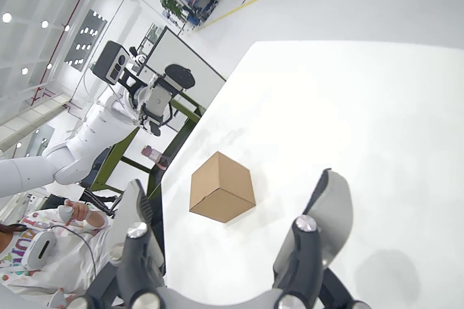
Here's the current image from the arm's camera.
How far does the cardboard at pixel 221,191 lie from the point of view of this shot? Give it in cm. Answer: 29.6 cm.
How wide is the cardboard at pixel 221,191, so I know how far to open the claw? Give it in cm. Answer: 12.1 cm.
